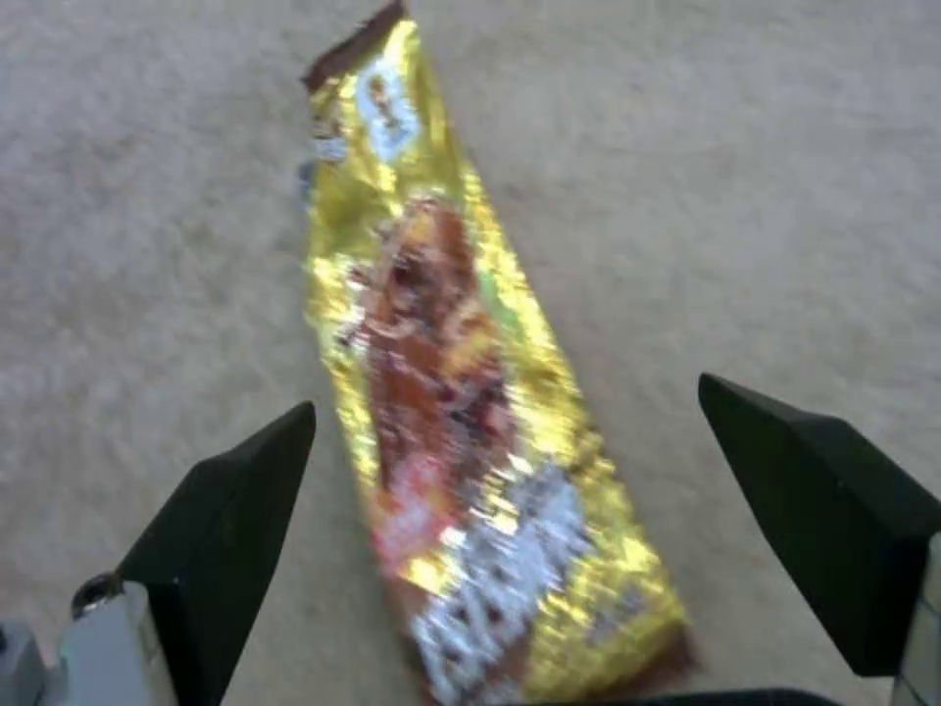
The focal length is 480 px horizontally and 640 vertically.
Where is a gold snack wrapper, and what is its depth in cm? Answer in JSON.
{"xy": [534, 594], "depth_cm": 13.5}
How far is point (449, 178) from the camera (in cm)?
18.4
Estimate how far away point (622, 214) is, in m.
0.200
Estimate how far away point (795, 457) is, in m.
0.092
